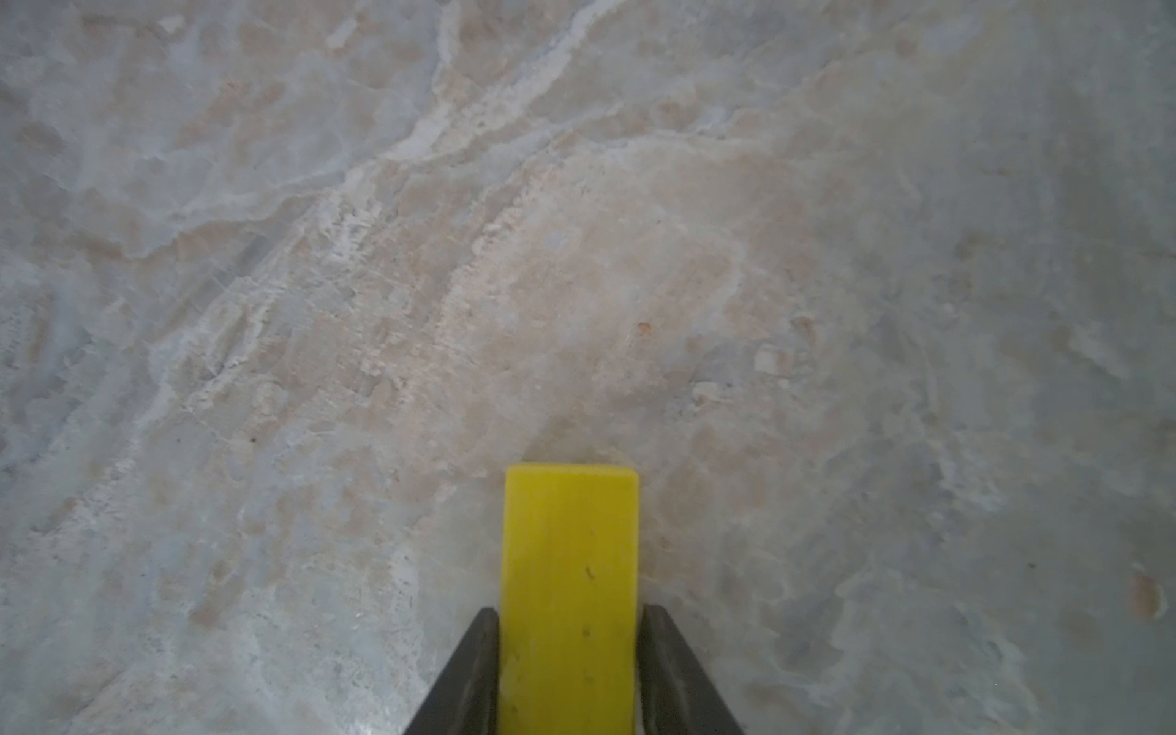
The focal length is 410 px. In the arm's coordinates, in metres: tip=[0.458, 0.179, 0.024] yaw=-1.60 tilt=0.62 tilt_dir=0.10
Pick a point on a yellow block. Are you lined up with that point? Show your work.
Yellow block: pixel (571, 541)
Where the gripper would land if lowered vertically: (572, 624)
Offset right in the image ~ 0.000 m
Offset up in the image ~ 0.020 m
Image right, in the arm's axes = (cos(yaw), sin(yaw)) = (cos(-1.60), sin(-1.60)) = (-0.029, -1.000)
Image up, in the arm's axes = (-sin(yaw), cos(yaw)) = (1.000, -0.029)
Move = offset right * image right + offset up * image up = 0.000 * (-0.029, -1.000) + 0.020 * (1.000, -0.029) = (0.020, -0.001) m
Target = tip + move = (0.458, 0.179) + (0.020, -0.001) = (0.478, 0.178) m
Length of the move = sqrt(0.020**2 + (-0.001)**2) = 0.02002 m
Lined up (within 0.02 m)? 0.02002 >= 0.02, so no
